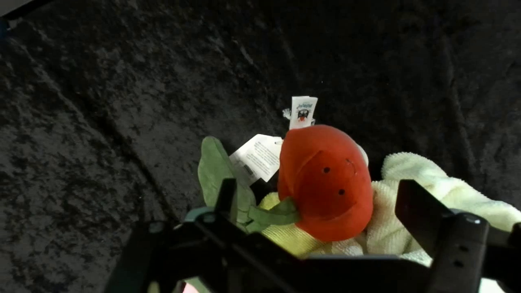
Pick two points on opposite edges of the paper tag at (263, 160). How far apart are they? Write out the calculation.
Real size ≈ 3.8 cm
Endpoints: (248, 140), (274, 174)
Size in pixels = √((274 − 248)² + (174 − 140)²) = 43 px
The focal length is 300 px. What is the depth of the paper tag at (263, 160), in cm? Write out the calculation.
Distance = focal length × real size / size in pixels = 300 × 3.8 / 43 = 26.5 cm
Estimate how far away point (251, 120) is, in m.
0.267
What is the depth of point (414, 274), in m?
0.088
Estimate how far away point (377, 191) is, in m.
0.227
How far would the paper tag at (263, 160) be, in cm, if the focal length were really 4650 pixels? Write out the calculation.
Distance = focal length × real size / size in pixels = 4650 × 3.8 / 43 = 410.9 cm
